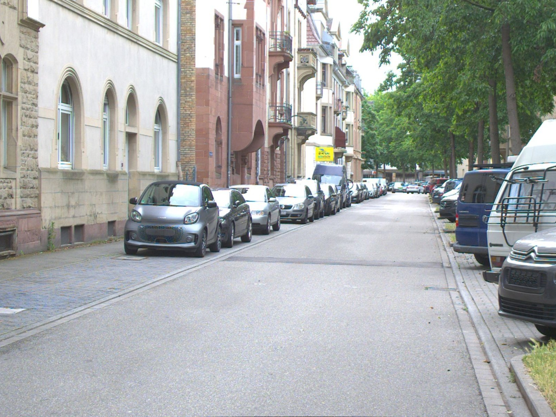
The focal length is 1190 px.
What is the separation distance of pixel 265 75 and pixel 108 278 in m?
29.2

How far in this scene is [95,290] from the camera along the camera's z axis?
17.1 metres

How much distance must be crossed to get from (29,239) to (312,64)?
49.8 meters

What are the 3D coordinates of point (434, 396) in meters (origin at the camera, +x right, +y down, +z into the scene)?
(1.20, 1.44, 9.14)

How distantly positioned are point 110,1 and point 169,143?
830 cm

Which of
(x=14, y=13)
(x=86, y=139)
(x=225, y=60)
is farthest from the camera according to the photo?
(x=225, y=60)

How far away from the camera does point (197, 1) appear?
43152 millimetres

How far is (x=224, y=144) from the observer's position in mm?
44001

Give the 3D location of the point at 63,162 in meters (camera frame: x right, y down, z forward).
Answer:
(-4.46, -0.95, 24.79)

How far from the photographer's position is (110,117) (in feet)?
93.4

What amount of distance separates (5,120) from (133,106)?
29.4 ft

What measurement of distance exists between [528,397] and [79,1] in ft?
61.3

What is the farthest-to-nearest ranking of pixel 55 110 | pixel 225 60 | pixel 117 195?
pixel 225 60
pixel 117 195
pixel 55 110

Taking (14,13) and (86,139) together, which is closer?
(14,13)

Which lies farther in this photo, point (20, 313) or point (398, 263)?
point (398, 263)

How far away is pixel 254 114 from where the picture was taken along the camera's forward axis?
4709cm

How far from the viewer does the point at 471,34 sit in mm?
31896

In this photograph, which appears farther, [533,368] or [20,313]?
[20,313]

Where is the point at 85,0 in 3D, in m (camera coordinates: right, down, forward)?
(-4.35, -4.67, 26.93)

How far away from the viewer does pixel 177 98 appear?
118ft

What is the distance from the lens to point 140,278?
19415 millimetres

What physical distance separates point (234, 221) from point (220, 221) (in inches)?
105

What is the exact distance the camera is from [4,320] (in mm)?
13626
